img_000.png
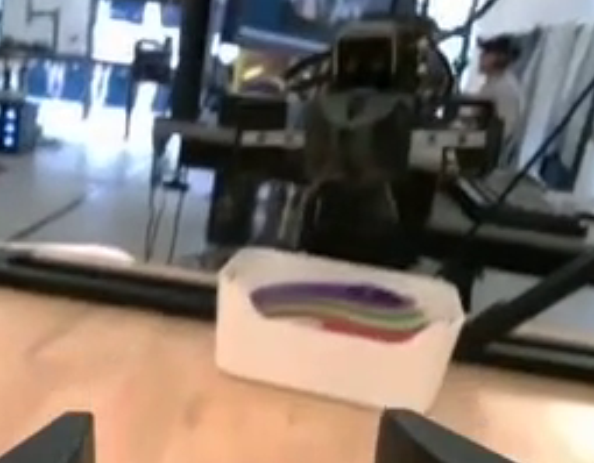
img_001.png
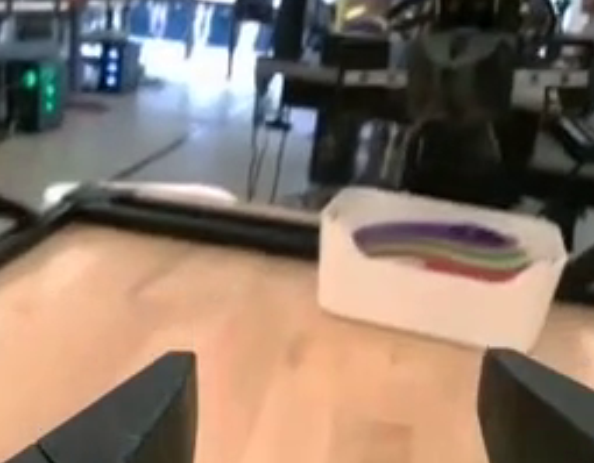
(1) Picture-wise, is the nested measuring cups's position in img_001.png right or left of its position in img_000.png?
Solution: right
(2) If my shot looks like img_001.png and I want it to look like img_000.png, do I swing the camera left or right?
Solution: right
